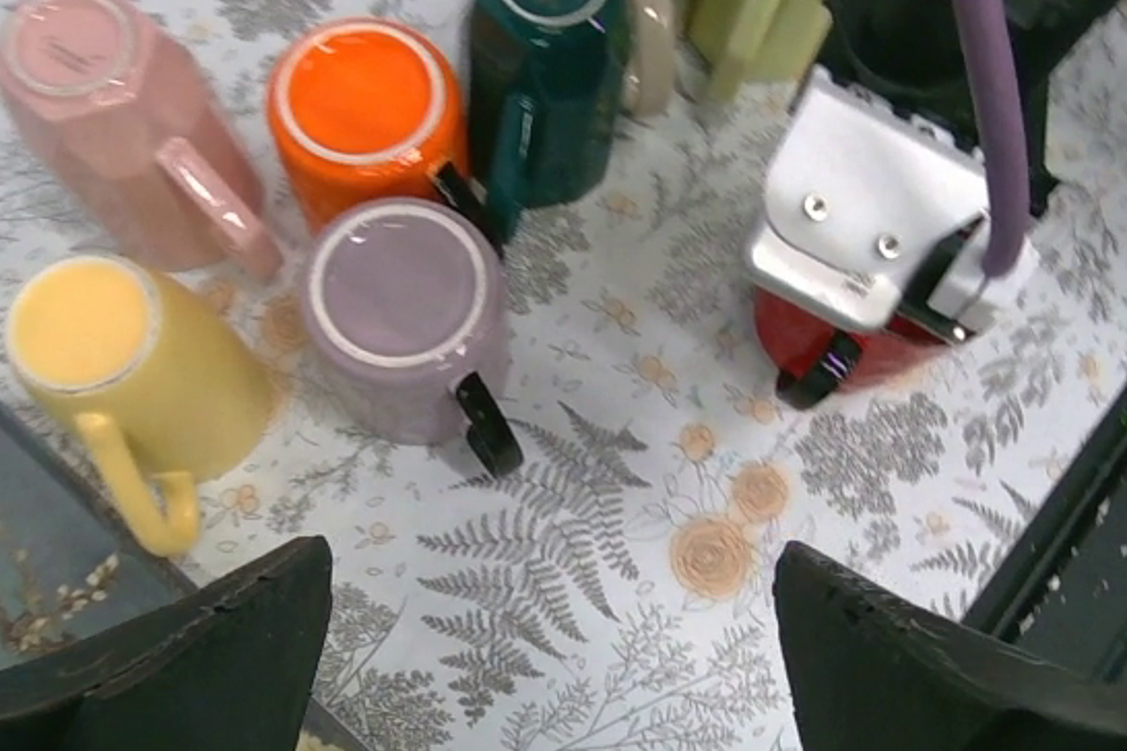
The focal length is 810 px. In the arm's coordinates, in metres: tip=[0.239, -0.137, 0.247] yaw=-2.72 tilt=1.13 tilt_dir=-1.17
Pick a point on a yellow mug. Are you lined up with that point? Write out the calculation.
Yellow mug: pixel (131, 362)
Where the gripper would land if it went straight down: (522, 630)
Error right in the image ≈ -0.145 m
Error up in the image ≈ 0.086 m
Image right, in the arm's axes = (cos(yaw), sin(yaw)) = (cos(-2.72), sin(-2.72)) = (-0.912, -0.409)
Image up, in the arm's axes = (-sin(yaw), cos(yaw)) = (0.409, -0.912)
Move = error right * image right + error up * image up = -0.145 * (-0.912, -0.409) + 0.086 * (0.409, -0.912) = (0.167, -0.019) m
Goal = tip + move = (0.239, -0.137) + (0.167, -0.019) = (0.406, -0.156) m
Distance to move = sqrt(0.167^2 + (-0.019)^2) = 0.168 m
Lined up (within 0.02 m)? 0.168 >= 0.02, so no
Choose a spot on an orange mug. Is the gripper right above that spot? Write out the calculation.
Orange mug: pixel (364, 104)
Where the gripper would land if it went straight down: (522, 630)
Error right in the image ≈ -0.075 m
Error up in the image ≈ 0.212 m
Image right, in the arm's axes = (cos(yaw), sin(yaw)) = (cos(-2.72), sin(-2.72)) = (-0.912, -0.409)
Image up, in the arm's axes = (-sin(yaw), cos(yaw)) = (0.409, -0.912)
Move = error right * image right + error up * image up = -0.075 * (-0.912, -0.409) + 0.212 * (0.409, -0.912) = (0.155, -0.163) m
Goal = tip + move = (0.239, -0.137) + (0.155, -0.163) = (0.394, -0.300) m
Distance to move = sqrt(0.155^2 + (-0.163)^2) = 0.225 m
Lined up (within 0.02 m)? 0.225 >= 0.02, so no
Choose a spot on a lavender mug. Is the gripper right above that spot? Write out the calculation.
Lavender mug: pixel (405, 285)
Where the gripper would land if it went straight down: (522, 630)
Error right in the image ≈ -0.052 m
Error up in the image ≈ 0.129 m
Image right, in the arm's axes = (cos(yaw), sin(yaw)) = (cos(-2.72), sin(-2.72)) = (-0.912, -0.409)
Image up, in the arm's axes = (-sin(yaw), cos(yaw)) = (0.409, -0.912)
Move = error right * image right + error up * image up = -0.052 * (-0.912, -0.409) + 0.129 * (0.409, -0.912) = (0.100, -0.096) m
Goal = tip + move = (0.239, -0.137) + (0.100, -0.096) = (0.339, -0.233) m
Distance to move = sqrt(0.100^2 + (-0.096)^2) = 0.139 m
Lined up (within 0.02 m)? 0.139 >= 0.02, so no
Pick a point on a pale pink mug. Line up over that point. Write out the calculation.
Pale pink mug: pixel (108, 98)
Where the gripper would land if it went straight down: (522, 630)
Error right in the image ≈ -0.165 m
Error up in the image ≈ 0.189 m
Image right, in the arm's axes = (cos(yaw), sin(yaw)) = (cos(-2.72), sin(-2.72)) = (-0.912, -0.409)
Image up, in the arm's axes = (-sin(yaw), cos(yaw)) = (0.409, -0.912)
Move = error right * image right + error up * image up = -0.165 * (-0.912, -0.409) + 0.189 * (0.409, -0.912) = (0.228, -0.105) m
Goal = tip + move = (0.239, -0.137) + (0.228, -0.105) = (0.467, -0.242) m
Distance to move = sqrt(0.228^2 + (-0.105)^2) = 0.251 m
Lined up before moving (within 0.02 m)? 0.251 >= 0.02, so no
